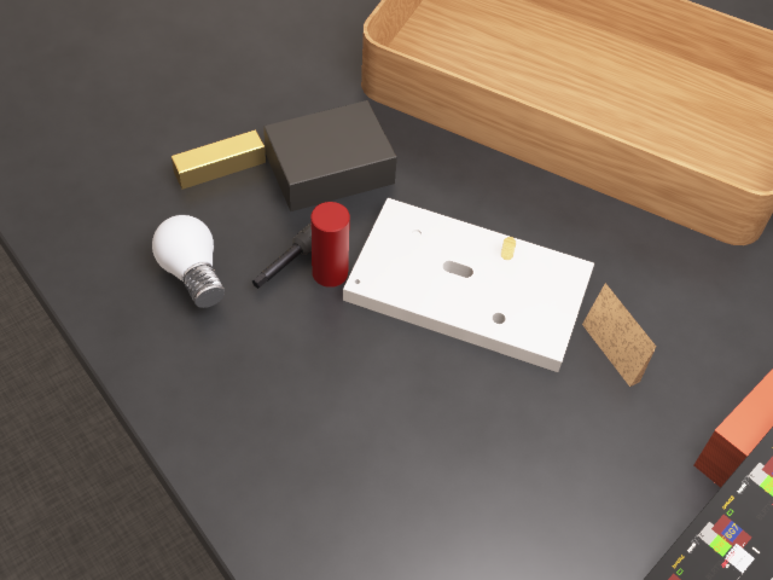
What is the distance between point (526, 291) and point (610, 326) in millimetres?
72
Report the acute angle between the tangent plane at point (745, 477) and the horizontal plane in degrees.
30
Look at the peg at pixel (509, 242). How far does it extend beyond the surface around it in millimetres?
17
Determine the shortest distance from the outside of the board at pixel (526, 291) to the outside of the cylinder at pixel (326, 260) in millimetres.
5
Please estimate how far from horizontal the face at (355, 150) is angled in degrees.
0
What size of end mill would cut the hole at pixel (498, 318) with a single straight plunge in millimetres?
11
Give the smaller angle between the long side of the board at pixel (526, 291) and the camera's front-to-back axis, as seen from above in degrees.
73
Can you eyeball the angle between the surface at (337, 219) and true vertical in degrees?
90
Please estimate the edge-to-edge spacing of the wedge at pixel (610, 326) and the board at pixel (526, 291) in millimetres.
6
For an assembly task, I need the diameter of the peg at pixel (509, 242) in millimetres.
11
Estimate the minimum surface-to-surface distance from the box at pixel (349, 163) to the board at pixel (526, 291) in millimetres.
24
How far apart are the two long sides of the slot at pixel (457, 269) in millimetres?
12
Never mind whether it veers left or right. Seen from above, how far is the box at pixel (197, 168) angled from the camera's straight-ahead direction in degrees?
61
